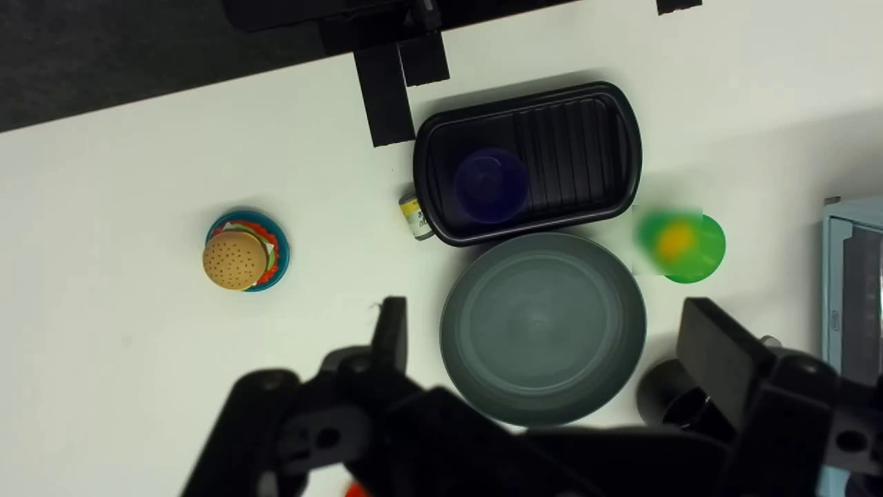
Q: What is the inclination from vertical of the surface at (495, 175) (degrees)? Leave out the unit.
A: 82
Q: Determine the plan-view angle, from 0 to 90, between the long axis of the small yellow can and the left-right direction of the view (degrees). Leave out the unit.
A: 66
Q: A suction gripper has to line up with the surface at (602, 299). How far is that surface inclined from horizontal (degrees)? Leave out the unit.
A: 2
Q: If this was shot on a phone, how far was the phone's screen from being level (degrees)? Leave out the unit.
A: 14
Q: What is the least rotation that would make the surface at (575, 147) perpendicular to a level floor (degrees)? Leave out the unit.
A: 88
